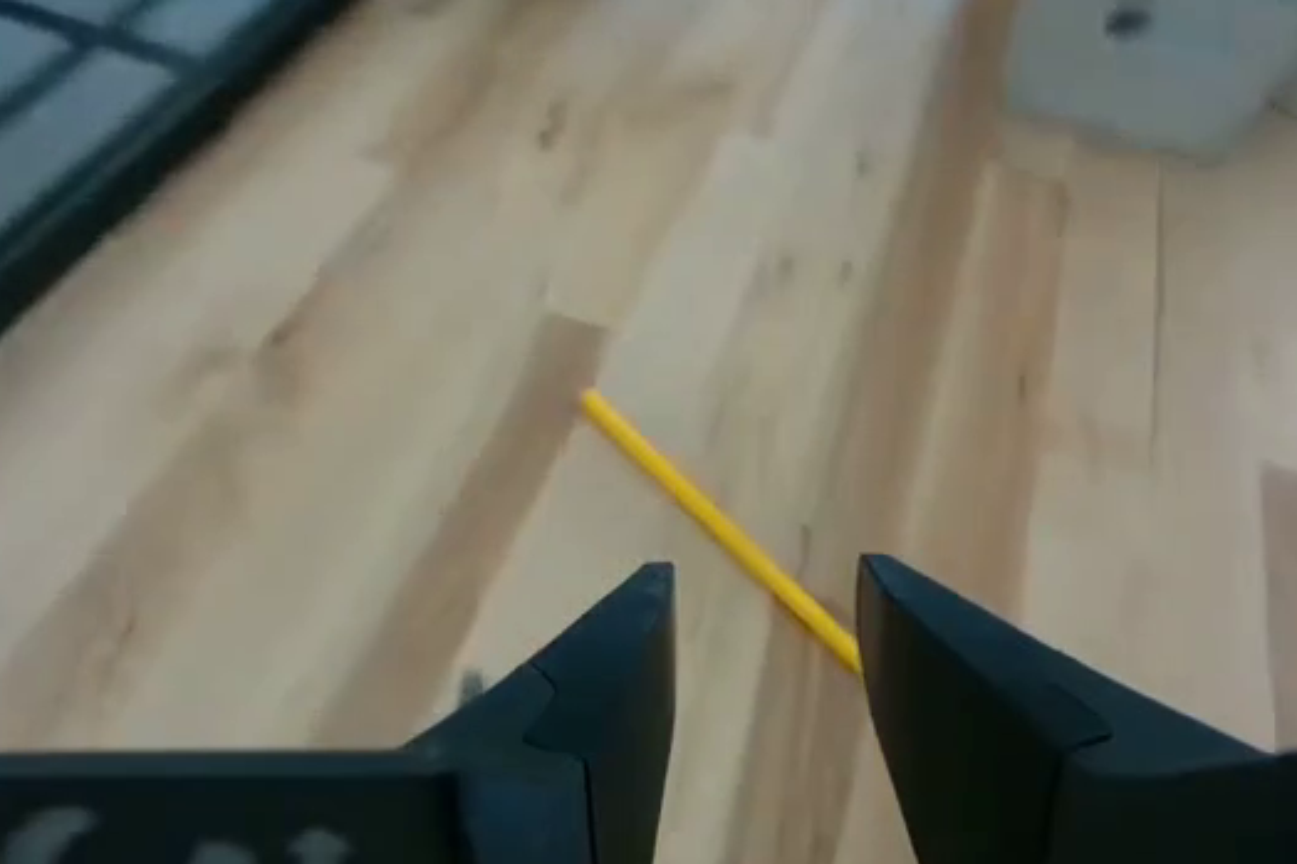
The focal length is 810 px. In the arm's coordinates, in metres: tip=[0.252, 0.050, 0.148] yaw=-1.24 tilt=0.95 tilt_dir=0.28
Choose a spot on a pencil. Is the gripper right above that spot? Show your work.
Pencil: pixel (719, 531)
Where the gripper would land: (683, 818)
Error right in the picture ≈ 0.012 m
Error up in the picture ≈ 0.095 m
Picture right, in the arm's axes = (cos(yaw), sin(yaw)) = (cos(-1.24), sin(-1.24)) = (0.325, -0.946)
Picture up, in the arm's axes = (-sin(yaw), cos(yaw)) = (0.946, 0.325)
Move = error right * picture right + error up * picture up = 0.012 * (0.325, -0.946) + 0.095 * (0.946, 0.325) = (0.094, 0.020) m
Target = tip + move = (0.252, 0.050) + (0.094, 0.020) = (0.346, 0.070) m
Distance to move = sqrt(0.094^2 + 0.020^2) = 0.096 m
Lined up (within 0.02 m)? 0.096 >= 0.02, so no
